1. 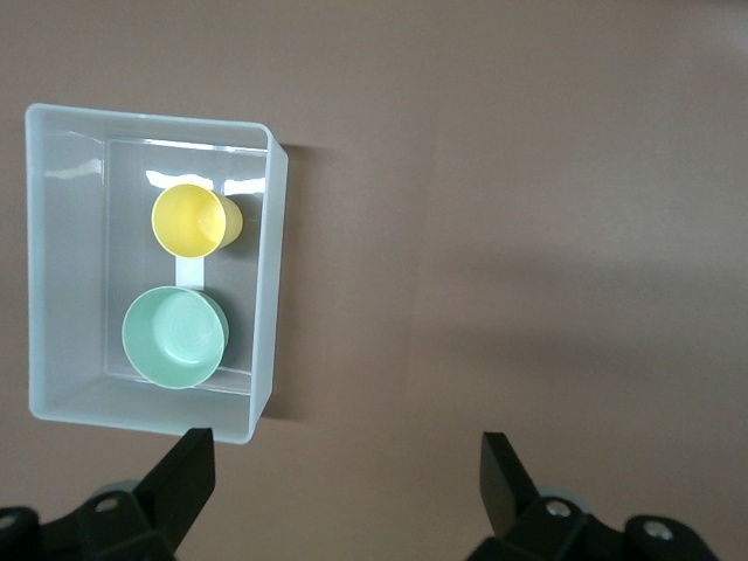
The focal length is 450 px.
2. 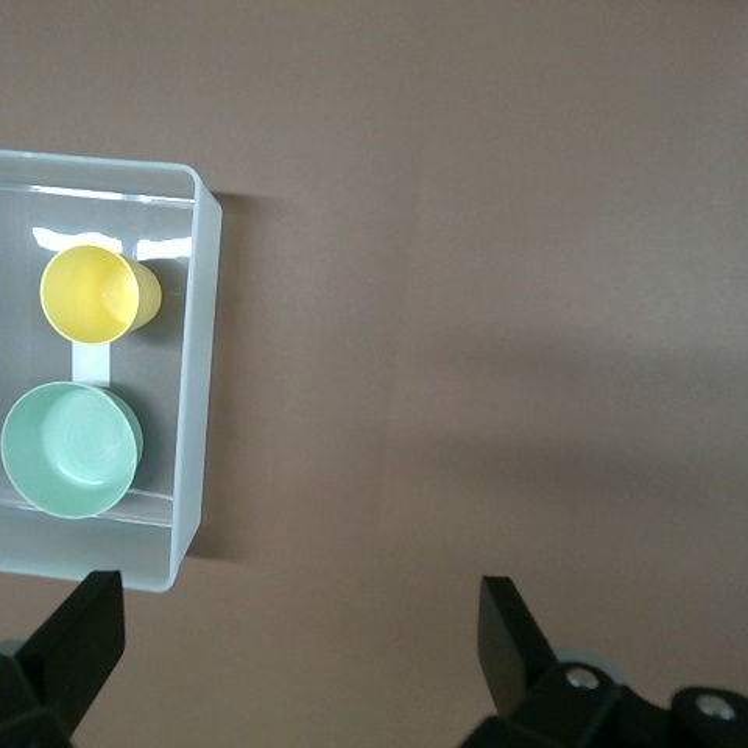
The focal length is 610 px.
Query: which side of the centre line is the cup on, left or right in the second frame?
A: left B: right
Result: A: left
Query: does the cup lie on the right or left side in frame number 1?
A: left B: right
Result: A: left
